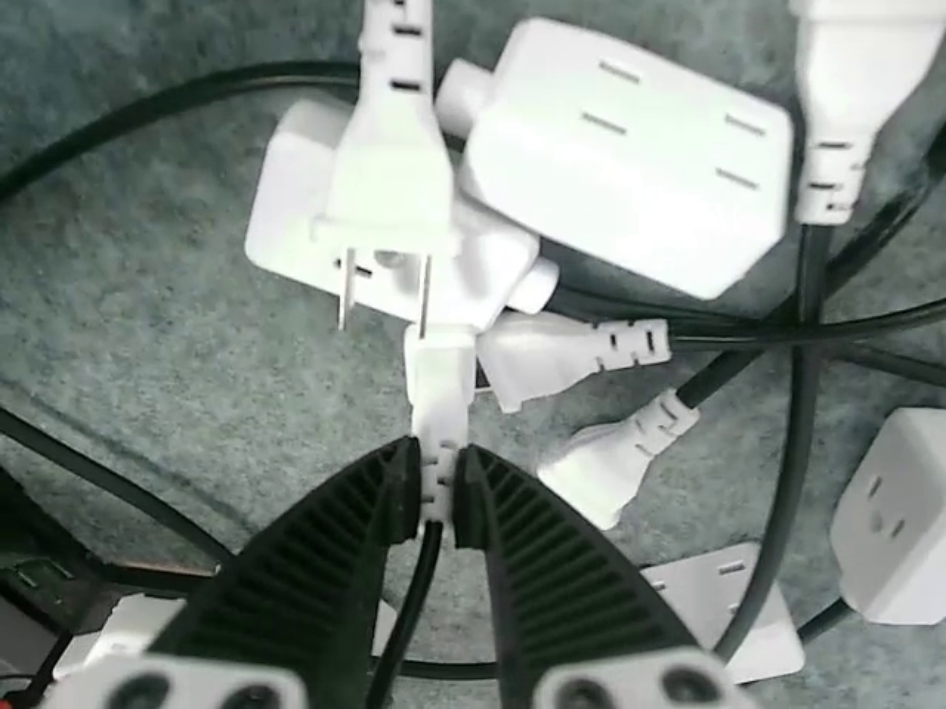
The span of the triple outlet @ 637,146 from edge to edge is 3.3 cm.
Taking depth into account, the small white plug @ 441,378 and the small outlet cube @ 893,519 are 10.5 cm apart.
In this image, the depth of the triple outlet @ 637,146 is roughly 10.2 cm.
